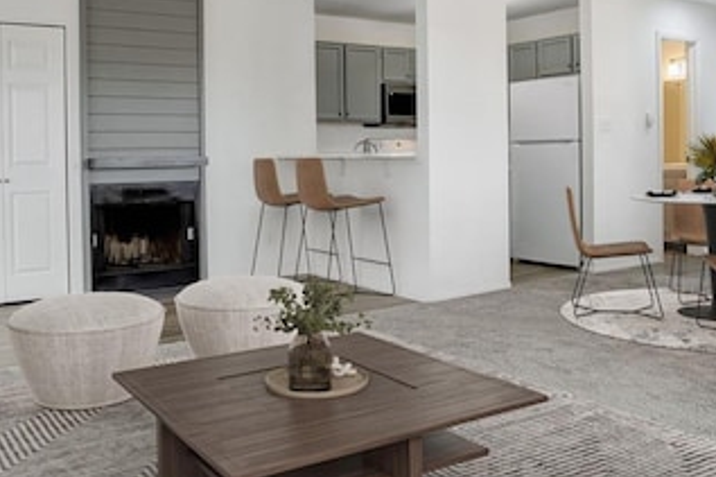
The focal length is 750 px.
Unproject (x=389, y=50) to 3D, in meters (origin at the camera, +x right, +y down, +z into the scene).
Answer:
(0.33, -2.00, 7.76)

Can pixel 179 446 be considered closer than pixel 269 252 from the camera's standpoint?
Yes

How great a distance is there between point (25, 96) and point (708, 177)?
190 inches

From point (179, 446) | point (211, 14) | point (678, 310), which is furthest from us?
point (211, 14)

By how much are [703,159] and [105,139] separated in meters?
4.27

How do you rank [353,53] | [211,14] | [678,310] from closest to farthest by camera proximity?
[678,310]
[211,14]
[353,53]

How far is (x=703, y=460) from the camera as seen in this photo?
270 cm

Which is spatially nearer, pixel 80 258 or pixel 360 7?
pixel 80 258

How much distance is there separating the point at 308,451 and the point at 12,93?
457 cm

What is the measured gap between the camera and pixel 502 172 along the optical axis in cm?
578

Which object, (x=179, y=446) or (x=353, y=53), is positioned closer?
(x=179, y=446)

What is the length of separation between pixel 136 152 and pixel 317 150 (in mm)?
2031

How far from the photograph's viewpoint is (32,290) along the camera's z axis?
5.57 metres

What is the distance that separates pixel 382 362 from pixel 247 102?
422 centimetres

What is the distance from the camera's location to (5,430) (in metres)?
2.97

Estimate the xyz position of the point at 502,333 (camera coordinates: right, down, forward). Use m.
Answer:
(0.84, 0.54, 4.50)

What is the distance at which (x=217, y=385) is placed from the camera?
235 centimetres

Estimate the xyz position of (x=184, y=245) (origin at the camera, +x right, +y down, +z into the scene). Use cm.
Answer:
(-145, 4, 615)

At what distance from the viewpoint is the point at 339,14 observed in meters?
7.45

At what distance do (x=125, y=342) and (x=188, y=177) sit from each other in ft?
10.0

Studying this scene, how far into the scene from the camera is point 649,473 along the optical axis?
2.59 meters

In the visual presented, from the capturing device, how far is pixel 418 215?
5.46m

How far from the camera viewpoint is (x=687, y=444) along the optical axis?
2.84 meters
